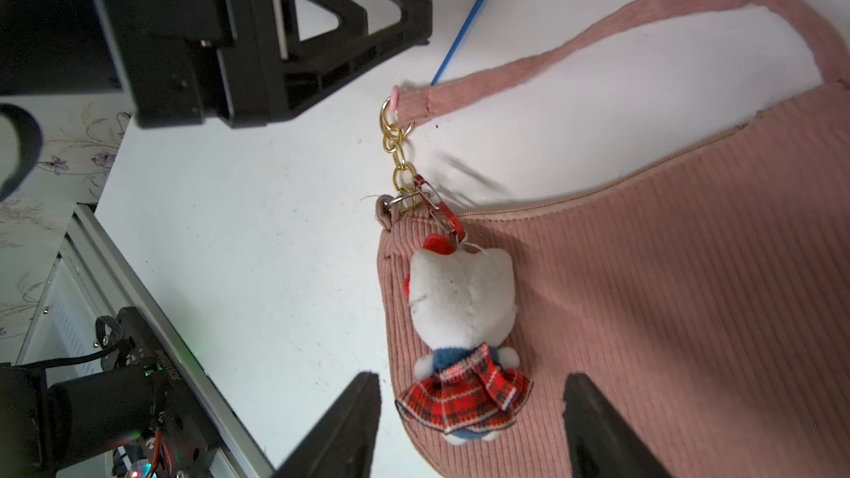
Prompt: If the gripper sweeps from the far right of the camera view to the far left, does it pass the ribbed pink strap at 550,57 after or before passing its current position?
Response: Before.

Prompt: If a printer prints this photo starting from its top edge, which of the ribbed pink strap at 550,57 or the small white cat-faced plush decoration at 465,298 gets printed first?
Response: The ribbed pink strap.

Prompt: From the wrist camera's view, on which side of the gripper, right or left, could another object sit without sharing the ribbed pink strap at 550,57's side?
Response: Left.

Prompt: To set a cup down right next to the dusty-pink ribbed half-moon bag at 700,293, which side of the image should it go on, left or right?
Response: Right.

